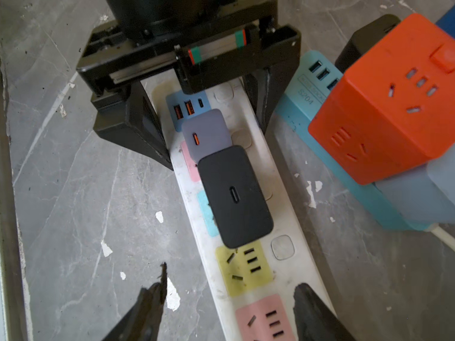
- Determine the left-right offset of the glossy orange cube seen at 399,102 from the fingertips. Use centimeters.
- right: 8.5 cm
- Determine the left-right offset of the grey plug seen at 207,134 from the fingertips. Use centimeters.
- left: 1.3 cm
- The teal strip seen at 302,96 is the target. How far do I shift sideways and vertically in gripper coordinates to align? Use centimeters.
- right: 6.4 cm, then up: 7.1 cm
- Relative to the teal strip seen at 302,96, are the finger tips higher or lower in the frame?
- lower
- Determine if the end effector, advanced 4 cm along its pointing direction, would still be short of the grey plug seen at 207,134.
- yes
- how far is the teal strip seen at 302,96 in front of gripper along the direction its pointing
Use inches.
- 4.7 in
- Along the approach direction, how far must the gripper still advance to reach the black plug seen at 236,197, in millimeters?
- 29 mm
